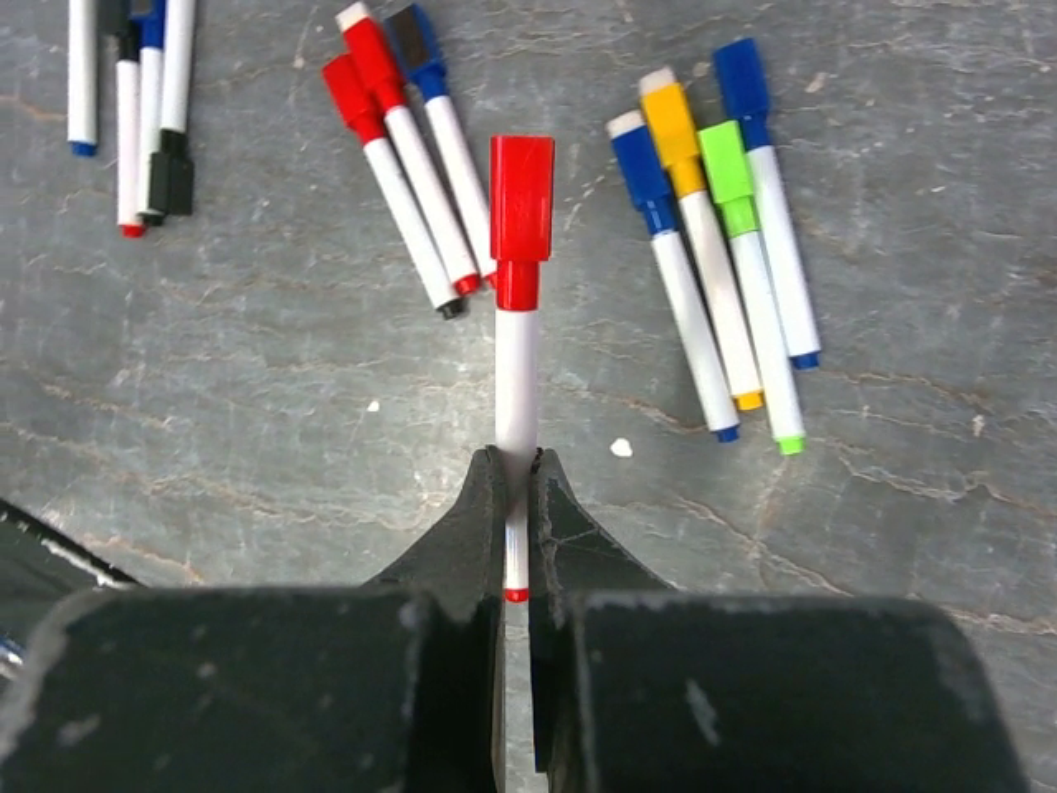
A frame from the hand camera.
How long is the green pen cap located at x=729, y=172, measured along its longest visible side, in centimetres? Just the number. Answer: 3.4
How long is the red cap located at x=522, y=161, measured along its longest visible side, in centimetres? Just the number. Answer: 3.3
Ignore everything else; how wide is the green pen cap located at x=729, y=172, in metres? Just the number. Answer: 0.013
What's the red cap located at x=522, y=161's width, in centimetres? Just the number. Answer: 1.1
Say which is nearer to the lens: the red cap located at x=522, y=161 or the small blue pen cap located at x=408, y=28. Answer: red cap
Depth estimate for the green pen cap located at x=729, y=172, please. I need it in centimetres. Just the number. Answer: 20.1
